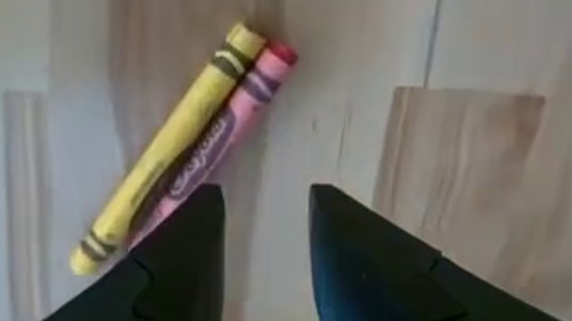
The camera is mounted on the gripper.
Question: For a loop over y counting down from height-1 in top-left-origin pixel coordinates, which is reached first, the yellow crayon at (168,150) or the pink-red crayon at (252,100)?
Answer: The yellow crayon.

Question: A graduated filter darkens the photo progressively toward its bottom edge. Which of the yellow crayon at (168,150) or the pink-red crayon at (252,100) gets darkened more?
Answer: The yellow crayon.

